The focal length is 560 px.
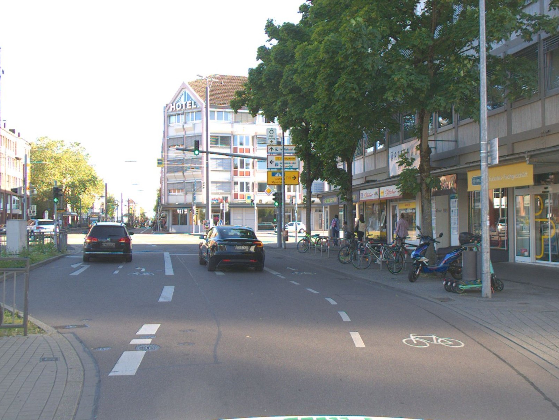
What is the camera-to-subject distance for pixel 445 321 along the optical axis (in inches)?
341

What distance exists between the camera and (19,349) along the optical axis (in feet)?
22.0

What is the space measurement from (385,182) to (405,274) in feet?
31.8

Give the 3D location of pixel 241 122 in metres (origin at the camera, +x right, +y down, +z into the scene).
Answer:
(-5.24, -11.39, 77.49)

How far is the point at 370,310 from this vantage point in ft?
32.8

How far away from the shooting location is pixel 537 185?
17836 millimetres

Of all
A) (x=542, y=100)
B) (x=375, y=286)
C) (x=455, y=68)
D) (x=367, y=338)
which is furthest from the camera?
(x=542, y=100)

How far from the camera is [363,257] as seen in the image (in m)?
18.8

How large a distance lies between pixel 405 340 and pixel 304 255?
60.7ft

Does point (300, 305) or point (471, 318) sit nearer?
point (471, 318)

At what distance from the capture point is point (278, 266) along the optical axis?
20.9 metres

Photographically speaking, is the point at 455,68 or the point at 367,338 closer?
the point at 367,338

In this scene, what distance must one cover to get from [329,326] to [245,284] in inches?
253

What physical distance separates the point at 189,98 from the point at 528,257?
64579mm

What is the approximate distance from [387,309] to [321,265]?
10364 millimetres

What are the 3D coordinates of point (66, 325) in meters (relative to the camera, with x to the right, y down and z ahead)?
(-3.22, 1.65, 8.64)

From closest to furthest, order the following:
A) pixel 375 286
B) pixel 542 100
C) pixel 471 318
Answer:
pixel 471 318 < pixel 375 286 < pixel 542 100

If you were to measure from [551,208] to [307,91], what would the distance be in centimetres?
861

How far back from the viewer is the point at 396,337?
24.6 feet

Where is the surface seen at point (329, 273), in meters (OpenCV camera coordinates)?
(1.59, 1.93, 17.88)

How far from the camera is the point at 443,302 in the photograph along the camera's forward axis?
10.8 metres

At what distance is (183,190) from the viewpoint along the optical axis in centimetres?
7770

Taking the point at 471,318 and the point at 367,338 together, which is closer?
the point at 367,338
